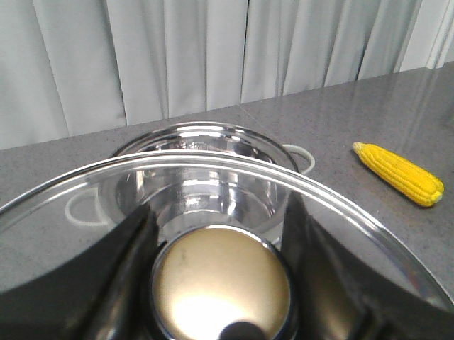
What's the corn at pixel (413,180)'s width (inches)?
I'd put it at 1.9in.

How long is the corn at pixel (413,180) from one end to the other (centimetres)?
around 17.3cm

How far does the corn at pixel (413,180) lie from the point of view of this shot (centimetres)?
I'd estimate 56.4cm.

